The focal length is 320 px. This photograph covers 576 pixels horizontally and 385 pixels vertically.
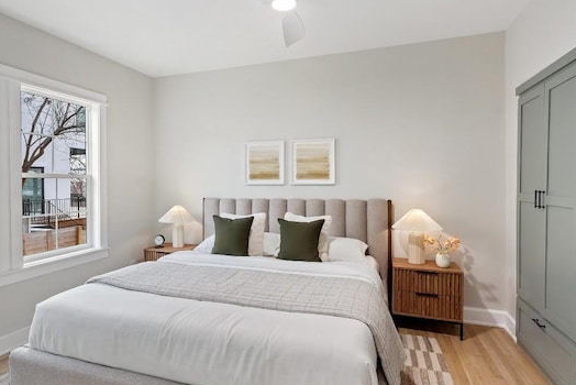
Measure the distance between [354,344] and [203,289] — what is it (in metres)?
1.04

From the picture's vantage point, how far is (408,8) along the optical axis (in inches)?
103

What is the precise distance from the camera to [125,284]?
7.22ft

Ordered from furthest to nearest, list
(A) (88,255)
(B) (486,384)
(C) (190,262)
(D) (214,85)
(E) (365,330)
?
(D) (214,85)
(A) (88,255)
(C) (190,262)
(B) (486,384)
(E) (365,330)

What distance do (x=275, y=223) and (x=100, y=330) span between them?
2.14m

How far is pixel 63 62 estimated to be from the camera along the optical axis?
306 centimetres

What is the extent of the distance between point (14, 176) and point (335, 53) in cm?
328

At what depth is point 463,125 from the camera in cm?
323

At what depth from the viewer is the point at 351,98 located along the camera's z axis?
3525 mm

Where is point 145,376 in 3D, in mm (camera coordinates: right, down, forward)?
(-740, 953, 1686)

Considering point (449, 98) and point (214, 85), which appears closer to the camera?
point (449, 98)

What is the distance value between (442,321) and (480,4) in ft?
9.30

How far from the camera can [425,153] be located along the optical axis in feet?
10.9

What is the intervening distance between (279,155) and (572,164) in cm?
255

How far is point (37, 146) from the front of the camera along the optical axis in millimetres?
3011

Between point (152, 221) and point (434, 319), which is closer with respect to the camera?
point (434, 319)

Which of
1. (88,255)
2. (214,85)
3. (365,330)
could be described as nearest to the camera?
(365,330)

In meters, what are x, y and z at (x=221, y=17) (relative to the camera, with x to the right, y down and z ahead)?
(-0.57, -1.49, 2.69)

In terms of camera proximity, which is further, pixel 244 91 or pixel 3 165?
pixel 244 91

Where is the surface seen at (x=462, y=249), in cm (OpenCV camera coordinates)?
(172, 56, 328)

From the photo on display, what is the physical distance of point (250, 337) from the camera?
157 cm

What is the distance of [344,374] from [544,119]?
88.5 inches

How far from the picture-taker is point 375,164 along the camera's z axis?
347 cm
